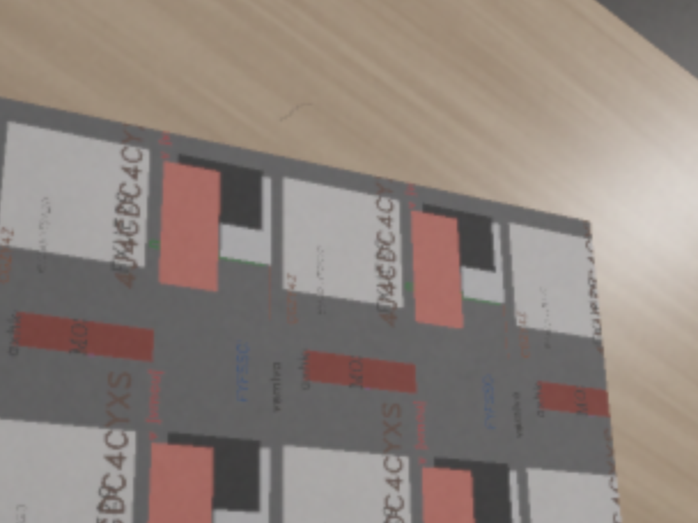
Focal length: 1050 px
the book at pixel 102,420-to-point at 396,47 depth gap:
0.07 metres
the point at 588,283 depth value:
0.24 metres
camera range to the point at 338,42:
0.24 metres
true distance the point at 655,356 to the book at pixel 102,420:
0.14 metres
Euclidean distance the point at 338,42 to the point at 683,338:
0.11 metres
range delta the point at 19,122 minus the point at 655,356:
-0.07 metres
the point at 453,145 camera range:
0.25 metres
